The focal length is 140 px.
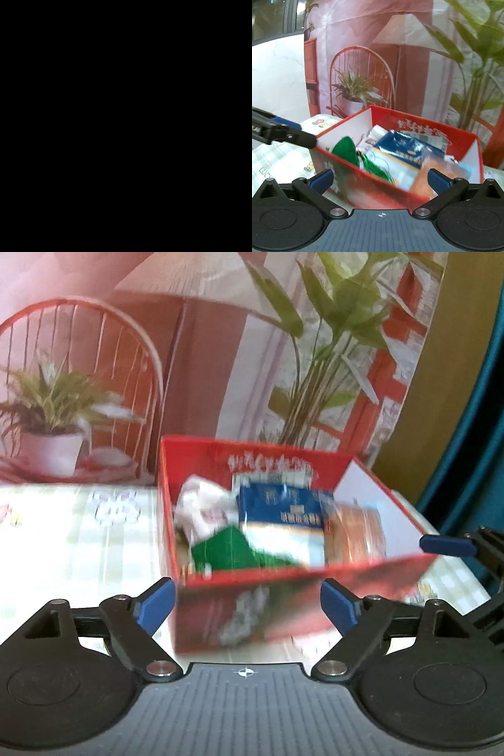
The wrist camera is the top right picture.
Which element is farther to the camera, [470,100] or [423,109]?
[423,109]

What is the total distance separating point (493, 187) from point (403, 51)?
0.499m

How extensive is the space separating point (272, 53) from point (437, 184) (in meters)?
1.274

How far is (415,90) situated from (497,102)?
305 mm

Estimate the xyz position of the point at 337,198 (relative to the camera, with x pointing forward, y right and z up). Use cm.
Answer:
(28.3, -9.1, -15.8)

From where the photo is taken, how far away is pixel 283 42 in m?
0.818

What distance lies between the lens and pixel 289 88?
0.997 m

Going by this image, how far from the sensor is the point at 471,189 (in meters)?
0.070

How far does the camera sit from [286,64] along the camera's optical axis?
2.971 feet

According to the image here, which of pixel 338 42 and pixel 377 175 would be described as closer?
pixel 377 175

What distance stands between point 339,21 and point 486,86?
70.3 centimetres

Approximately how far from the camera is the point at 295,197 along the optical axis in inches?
2.84

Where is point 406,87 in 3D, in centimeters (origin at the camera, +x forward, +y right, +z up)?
(51.8, 10.5, 14.2)

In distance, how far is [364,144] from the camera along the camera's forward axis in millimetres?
354

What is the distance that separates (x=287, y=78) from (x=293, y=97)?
17.2 cm

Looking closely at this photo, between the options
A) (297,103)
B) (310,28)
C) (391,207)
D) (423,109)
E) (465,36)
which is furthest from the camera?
(297,103)

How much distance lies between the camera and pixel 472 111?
42.7 cm

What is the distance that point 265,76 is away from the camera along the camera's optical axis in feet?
2.709

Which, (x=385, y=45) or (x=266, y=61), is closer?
(x=385, y=45)

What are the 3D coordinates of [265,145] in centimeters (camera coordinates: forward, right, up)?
(43.0, -43.6, -6.7)

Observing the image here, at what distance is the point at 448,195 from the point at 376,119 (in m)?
0.369

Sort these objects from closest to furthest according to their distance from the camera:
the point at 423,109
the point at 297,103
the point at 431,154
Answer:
the point at 431,154
the point at 423,109
the point at 297,103

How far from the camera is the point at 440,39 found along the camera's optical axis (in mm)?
376
